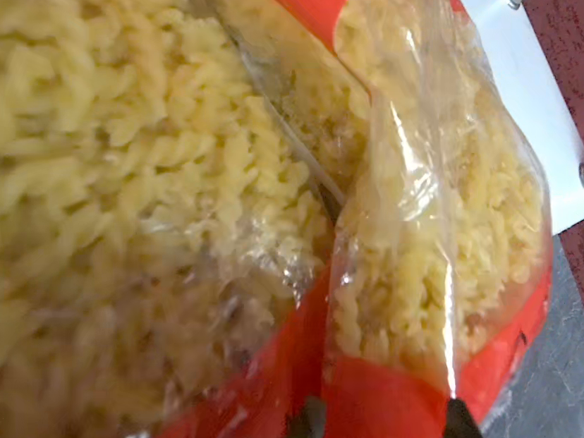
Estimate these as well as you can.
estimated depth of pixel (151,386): 11cm.
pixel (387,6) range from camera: 12cm.
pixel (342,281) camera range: 12cm.
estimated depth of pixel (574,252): 46cm.
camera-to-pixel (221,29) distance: 13cm.
